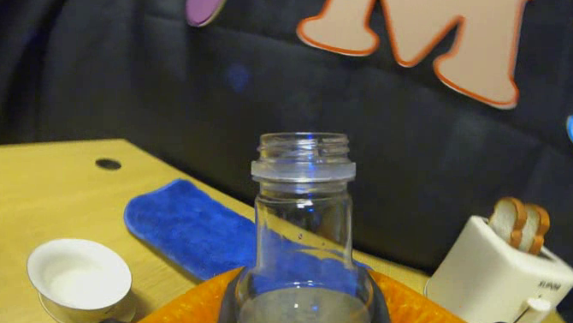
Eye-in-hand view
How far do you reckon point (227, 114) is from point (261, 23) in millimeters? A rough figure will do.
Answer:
215 mm.
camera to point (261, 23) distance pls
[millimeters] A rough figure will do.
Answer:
462 mm.
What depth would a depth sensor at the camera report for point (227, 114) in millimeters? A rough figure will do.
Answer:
536 mm.
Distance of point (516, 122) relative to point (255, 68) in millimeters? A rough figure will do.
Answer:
490 mm.
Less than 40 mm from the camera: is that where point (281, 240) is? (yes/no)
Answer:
No.
